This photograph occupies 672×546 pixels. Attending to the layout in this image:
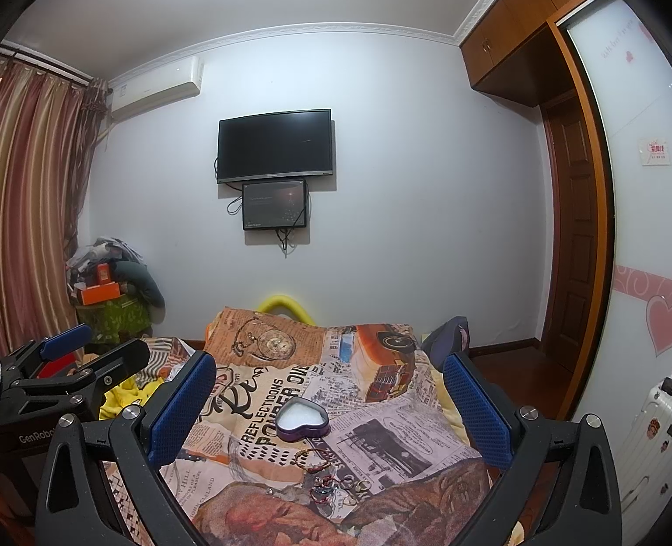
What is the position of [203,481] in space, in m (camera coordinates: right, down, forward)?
(-0.188, 0.300, 0.267)

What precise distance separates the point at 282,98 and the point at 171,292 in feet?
5.095

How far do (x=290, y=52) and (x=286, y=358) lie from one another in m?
1.964

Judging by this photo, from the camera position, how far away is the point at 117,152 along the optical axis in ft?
4.886

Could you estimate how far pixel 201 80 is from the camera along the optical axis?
1.431m

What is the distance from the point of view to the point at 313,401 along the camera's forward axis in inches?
21.25

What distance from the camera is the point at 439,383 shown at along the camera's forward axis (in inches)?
26.59

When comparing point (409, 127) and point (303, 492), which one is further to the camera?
point (409, 127)

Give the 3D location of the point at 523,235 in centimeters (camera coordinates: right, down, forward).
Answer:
(143.4, -29.5, 168.5)

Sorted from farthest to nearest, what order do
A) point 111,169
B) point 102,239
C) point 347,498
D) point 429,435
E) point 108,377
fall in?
point 111,169
point 102,239
point 429,435
point 347,498
point 108,377

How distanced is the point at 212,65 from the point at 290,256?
161.1 cm

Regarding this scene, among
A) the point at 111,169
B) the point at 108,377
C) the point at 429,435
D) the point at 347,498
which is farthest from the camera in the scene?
the point at 111,169

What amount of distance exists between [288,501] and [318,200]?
1550 mm

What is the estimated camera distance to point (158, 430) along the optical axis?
0.194 ft

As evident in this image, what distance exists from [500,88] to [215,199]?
7.267ft

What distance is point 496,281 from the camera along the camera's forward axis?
173.8 centimetres

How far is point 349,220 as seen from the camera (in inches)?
64.72

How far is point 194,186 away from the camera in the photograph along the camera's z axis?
1576mm

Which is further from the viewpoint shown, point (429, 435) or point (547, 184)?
point (547, 184)

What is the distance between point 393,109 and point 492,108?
0.832 m

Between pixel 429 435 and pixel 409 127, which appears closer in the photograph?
pixel 429 435

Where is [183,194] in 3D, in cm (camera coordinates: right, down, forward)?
(-103.0, -54.0, 158.1)

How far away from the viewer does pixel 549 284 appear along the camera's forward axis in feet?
5.474
